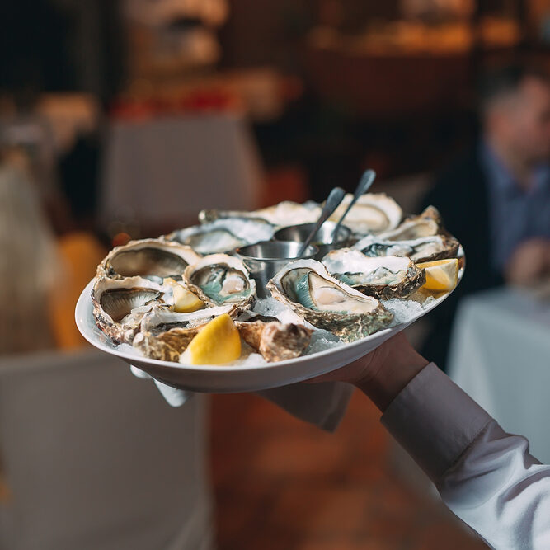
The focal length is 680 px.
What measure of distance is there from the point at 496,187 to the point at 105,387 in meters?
1.39

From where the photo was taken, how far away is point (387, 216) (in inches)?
30.8

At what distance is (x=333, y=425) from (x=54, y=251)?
923 millimetres

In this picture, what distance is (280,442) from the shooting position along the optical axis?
2264mm

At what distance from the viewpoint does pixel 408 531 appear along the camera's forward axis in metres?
1.84

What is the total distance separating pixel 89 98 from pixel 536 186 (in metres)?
4.42

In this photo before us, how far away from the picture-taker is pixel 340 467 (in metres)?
2.12

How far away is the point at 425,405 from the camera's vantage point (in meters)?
0.70

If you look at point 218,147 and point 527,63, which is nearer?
point 527,63

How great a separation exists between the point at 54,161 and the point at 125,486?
331 cm

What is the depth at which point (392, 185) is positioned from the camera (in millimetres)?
2373

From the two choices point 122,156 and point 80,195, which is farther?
point 80,195

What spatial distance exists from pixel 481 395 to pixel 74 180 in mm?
4034

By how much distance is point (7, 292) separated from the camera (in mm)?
1450

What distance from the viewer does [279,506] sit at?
1.96 metres

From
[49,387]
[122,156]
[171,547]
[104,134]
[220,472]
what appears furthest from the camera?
[104,134]

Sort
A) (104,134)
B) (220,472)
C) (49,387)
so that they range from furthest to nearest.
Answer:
(104,134), (220,472), (49,387)

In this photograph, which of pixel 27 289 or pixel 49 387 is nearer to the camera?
pixel 49 387

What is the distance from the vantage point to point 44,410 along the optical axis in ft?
4.08

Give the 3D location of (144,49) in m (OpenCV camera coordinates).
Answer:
(-1.40, -2.41, 7.23)

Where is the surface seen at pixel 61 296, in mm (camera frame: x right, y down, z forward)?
(-492, 49, 1557)

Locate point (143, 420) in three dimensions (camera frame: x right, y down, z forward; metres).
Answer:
(-0.26, 0.29, 1.32)

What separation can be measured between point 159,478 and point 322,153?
423cm
